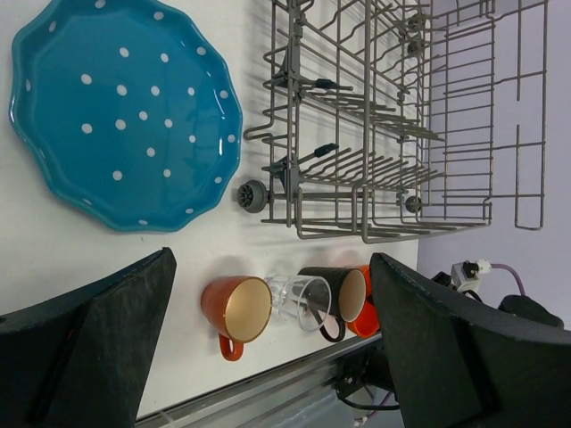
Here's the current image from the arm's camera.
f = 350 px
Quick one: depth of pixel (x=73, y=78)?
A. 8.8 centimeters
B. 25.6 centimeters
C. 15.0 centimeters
B

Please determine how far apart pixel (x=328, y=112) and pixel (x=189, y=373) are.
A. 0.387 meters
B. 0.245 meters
A

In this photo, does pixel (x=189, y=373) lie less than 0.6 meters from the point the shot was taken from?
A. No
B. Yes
B

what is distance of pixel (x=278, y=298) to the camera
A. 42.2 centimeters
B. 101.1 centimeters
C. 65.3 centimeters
A

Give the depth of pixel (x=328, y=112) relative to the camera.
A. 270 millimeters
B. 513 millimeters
B

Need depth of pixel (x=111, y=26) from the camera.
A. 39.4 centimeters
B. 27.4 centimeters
B

